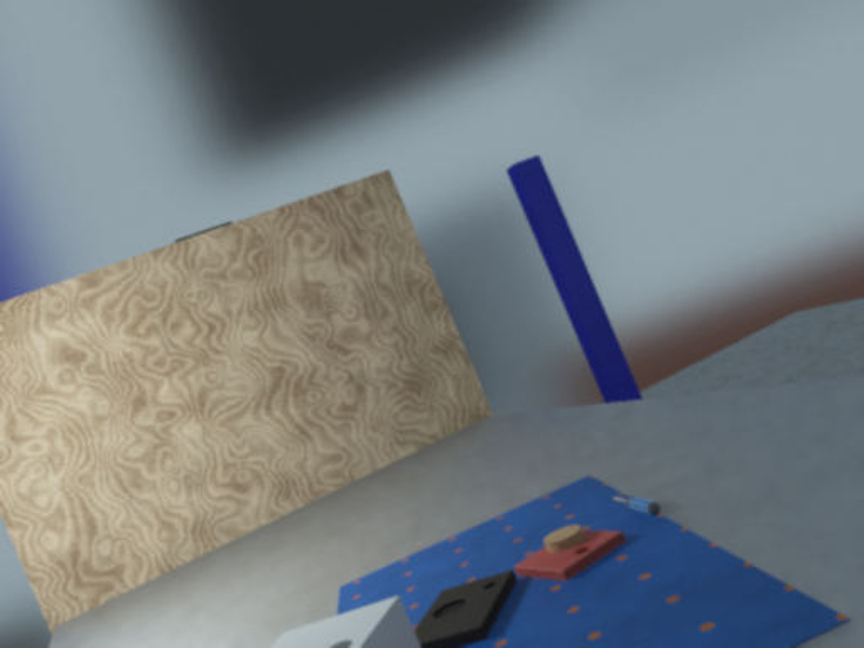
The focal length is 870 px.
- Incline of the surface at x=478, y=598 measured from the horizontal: 1 degree
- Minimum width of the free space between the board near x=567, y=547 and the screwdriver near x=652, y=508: 4.3 centimetres
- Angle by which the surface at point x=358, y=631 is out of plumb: 90 degrees
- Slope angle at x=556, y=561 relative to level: 1 degree
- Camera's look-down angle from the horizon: 0 degrees
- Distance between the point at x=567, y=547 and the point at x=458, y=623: 12.5 centimetres
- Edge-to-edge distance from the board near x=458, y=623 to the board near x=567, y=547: 0.7 centimetres
